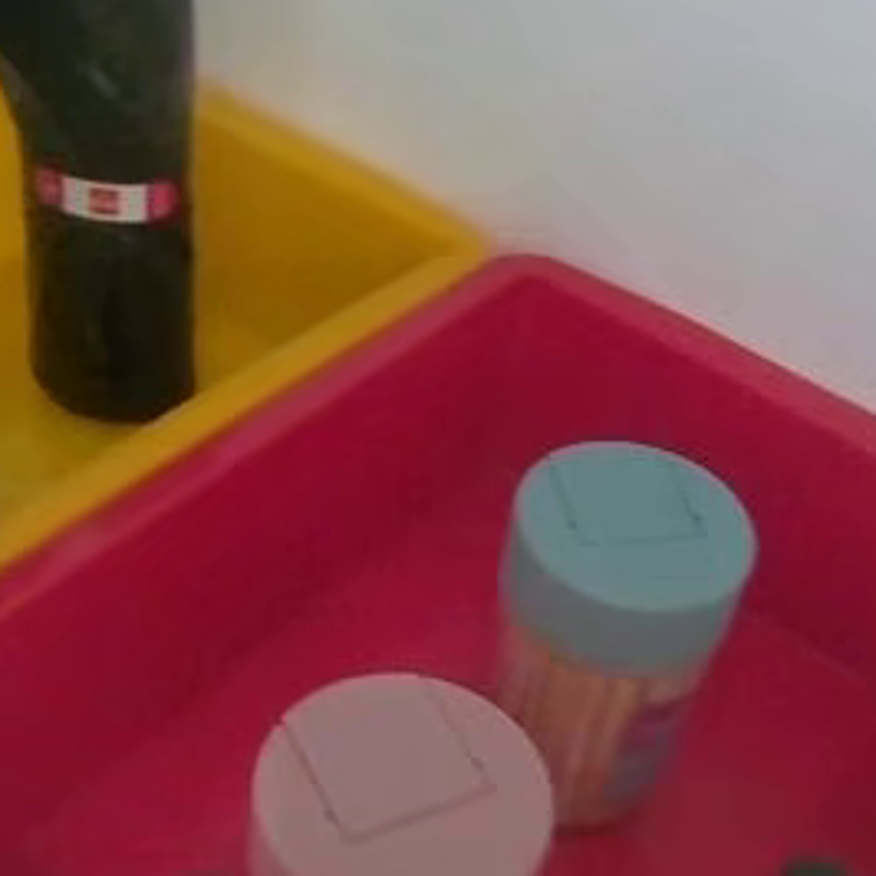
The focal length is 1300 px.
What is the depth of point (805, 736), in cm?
32.6
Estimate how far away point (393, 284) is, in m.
0.332
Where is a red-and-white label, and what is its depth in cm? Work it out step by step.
Position in the image: (90, 199)
Endpoints: (36, 191), (177, 207)
Apparent size = sqrt((177 - 36)^2 + (207 - 191)^2) = 142 px
Real size: about 3.5 cm
Distance = focal length * real size / apparent size = 1300 * 3.5 / 142 = 32.0 cm
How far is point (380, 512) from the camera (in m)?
0.338
